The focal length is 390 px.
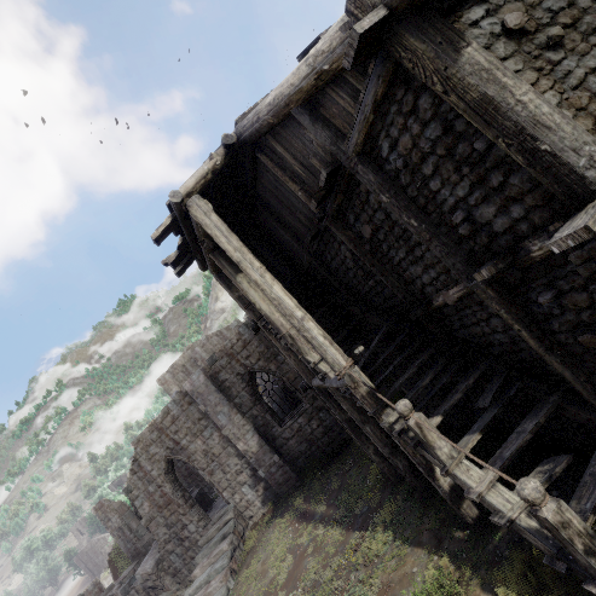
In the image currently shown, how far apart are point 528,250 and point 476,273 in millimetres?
682

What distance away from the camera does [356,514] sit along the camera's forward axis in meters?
13.2

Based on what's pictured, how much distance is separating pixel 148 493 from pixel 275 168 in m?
19.7

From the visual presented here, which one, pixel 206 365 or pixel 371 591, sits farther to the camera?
pixel 206 365

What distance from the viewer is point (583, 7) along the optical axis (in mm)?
4296

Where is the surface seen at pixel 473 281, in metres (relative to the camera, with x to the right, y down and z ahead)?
(2.69, -0.27, 5.91)

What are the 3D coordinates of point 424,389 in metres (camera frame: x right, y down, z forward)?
(3.76, 2.69, 11.57)

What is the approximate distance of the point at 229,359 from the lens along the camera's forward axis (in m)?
19.7

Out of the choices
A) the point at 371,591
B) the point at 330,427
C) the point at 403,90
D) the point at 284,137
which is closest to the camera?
the point at 403,90

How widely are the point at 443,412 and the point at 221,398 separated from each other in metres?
14.4

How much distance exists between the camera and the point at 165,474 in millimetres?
20946

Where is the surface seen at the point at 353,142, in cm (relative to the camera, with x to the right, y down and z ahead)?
(88, -247, 597)

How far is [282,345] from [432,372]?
5763 millimetres

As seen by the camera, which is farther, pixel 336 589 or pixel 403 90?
pixel 336 589

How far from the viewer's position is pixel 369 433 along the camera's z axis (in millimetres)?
10072

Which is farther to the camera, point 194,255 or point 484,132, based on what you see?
point 194,255

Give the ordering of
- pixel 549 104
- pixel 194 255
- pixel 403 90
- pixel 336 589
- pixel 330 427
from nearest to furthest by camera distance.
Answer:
1. pixel 549 104
2. pixel 403 90
3. pixel 336 589
4. pixel 194 255
5. pixel 330 427

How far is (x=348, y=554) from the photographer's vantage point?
11.4 metres

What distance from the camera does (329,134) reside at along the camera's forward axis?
638 centimetres

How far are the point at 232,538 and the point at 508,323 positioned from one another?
697 inches

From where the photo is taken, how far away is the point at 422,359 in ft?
26.4

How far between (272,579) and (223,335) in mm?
28070

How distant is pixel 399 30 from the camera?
3980 mm
